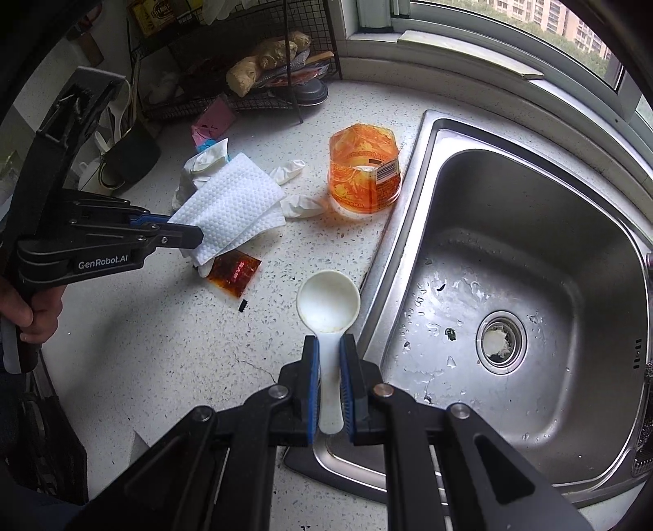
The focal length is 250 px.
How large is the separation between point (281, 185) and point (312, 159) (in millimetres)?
45

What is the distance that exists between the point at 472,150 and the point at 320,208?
20.5cm

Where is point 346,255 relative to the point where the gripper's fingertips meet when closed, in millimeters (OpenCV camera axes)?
(13, -54, 71)

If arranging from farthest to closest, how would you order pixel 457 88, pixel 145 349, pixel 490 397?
1. pixel 490 397
2. pixel 457 88
3. pixel 145 349

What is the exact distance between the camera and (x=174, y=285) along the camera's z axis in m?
0.216

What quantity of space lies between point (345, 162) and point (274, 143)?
0.500ft

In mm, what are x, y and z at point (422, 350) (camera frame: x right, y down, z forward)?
(138, 107, 342)

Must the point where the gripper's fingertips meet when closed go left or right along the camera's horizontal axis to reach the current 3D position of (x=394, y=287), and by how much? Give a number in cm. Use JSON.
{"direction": "right", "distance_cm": 4.9}

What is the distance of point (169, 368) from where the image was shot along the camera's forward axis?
18.6cm

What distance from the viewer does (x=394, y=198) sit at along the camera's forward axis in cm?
19.7

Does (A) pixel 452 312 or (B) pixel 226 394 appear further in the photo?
(A) pixel 452 312

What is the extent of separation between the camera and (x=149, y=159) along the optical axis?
299mm

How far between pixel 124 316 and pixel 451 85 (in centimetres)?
52.5

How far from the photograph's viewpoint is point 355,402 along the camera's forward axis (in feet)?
0.240

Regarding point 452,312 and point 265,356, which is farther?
point 452,312

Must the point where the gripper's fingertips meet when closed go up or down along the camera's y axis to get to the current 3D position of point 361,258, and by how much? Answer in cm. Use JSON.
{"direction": "up", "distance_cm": 5.2}

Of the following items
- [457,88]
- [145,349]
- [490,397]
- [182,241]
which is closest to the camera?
[182,241]

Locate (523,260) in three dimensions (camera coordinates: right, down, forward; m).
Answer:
(0.345, -0.031, 0.346)

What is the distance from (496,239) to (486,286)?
0.083 m

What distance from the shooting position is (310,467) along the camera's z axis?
13.8 centimetres

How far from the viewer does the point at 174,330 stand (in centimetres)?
19.9

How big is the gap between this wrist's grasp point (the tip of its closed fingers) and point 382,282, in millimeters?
77

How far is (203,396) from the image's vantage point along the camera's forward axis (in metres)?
0.173

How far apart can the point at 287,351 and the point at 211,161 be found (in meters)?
0.186

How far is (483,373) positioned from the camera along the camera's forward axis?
31.6cm

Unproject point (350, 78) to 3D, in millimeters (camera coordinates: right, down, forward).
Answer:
(35, -321, 306)

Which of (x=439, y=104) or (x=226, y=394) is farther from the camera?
(x=439, y=104)
